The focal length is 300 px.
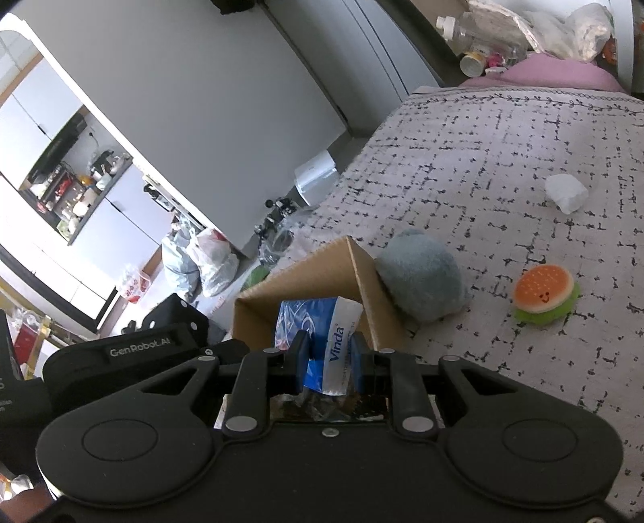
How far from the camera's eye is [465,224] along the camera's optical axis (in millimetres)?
326

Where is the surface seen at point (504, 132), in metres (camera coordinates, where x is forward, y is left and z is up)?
(0.360, -0.256, 0.197)

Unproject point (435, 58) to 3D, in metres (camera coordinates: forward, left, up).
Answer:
(0.559, -0.250, 0.493)

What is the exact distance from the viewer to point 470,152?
0.378 m

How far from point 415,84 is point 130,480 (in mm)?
1366

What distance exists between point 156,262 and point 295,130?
1.592 metres

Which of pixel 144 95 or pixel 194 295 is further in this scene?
pixel 194 295

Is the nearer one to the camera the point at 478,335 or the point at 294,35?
the point at 478,335

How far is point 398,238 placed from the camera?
0.285 metres

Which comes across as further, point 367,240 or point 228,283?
point 228,283

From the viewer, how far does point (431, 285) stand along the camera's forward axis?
24.1cm

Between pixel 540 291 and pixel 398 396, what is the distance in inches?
8.00

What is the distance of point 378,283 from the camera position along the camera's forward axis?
0.269m

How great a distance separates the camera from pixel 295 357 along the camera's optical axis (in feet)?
0.328

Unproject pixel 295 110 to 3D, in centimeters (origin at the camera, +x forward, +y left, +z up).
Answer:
(136.4, 17.5, 78.0)

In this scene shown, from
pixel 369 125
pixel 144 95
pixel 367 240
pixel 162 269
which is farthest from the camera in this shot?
pixel 162 269

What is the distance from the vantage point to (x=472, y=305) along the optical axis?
0.267m

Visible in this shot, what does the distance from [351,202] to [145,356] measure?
15.35 inches

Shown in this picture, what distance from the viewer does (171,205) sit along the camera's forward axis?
4.567 feet

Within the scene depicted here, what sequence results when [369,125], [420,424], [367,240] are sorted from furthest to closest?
1. [369,125]
2. [367,240]
3. [420,424]

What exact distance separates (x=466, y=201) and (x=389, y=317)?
195 mm

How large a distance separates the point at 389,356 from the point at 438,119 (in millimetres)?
491

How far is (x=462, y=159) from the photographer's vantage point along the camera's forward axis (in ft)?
1.255
